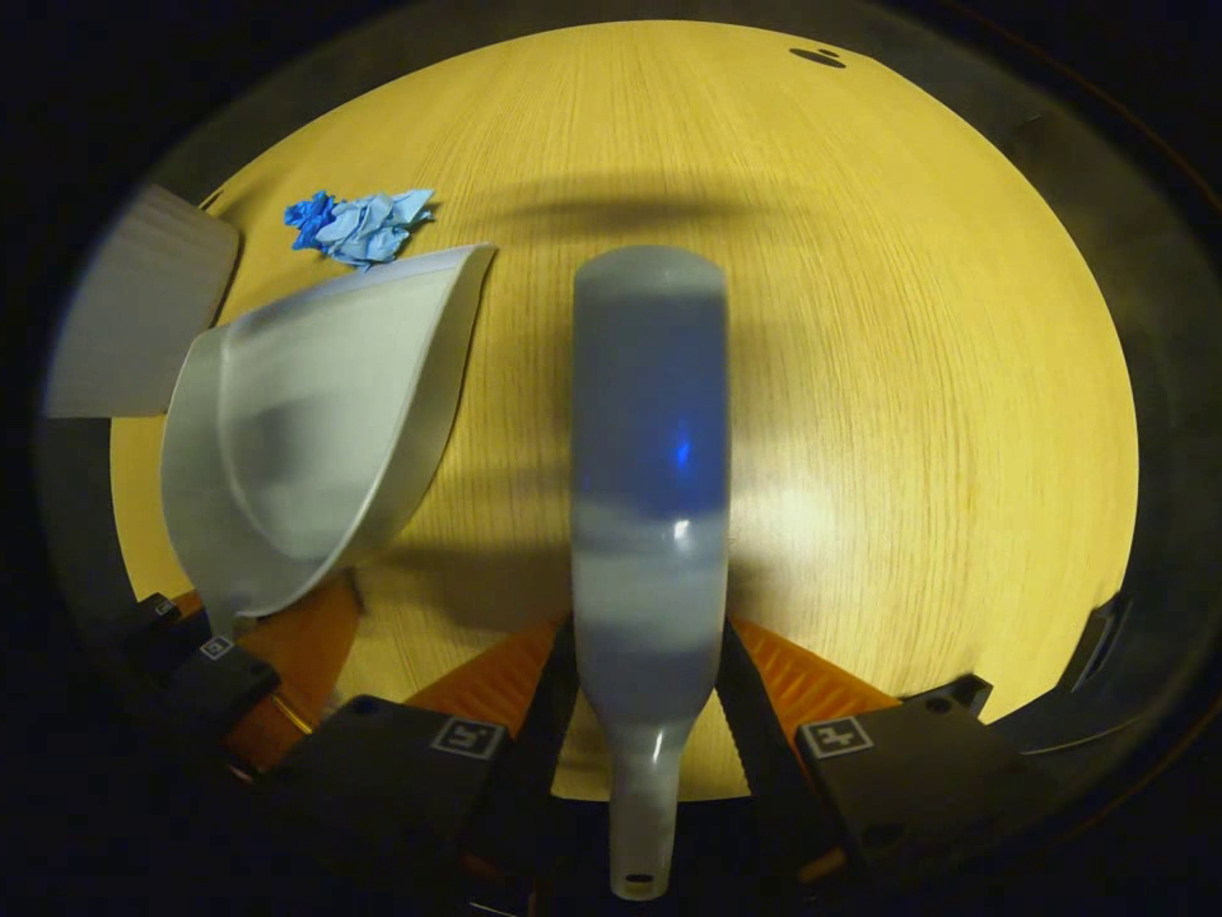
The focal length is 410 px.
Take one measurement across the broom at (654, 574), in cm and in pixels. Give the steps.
Real size ~ 4.1 cm
Endpoints: (572, 574), (727, 574)
Size in pixels = 727 - 572 = 155 px
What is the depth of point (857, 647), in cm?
13.3
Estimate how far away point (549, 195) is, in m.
0.128
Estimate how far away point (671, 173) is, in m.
0.125
